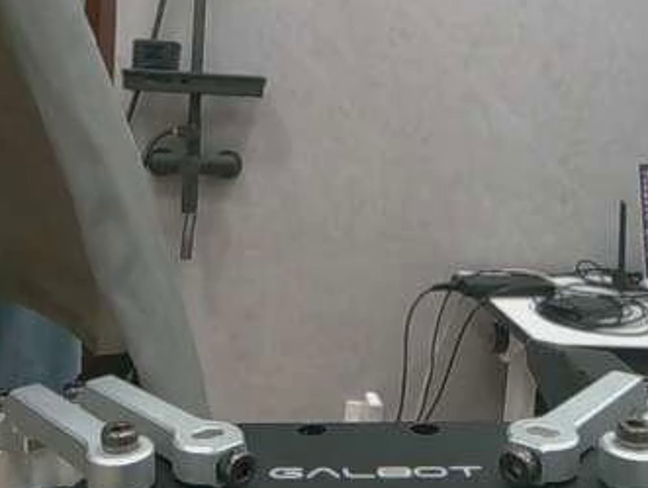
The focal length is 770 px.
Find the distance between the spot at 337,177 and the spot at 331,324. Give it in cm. Looks like 33 centimetres.
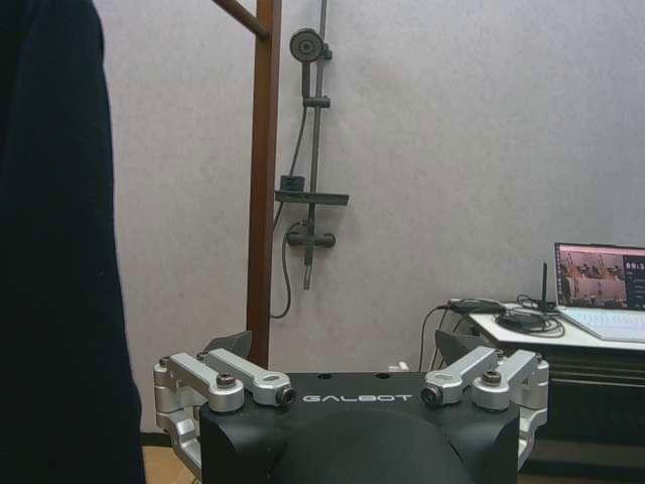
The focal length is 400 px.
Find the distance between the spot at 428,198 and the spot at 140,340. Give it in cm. Looks like 137 centimetres.
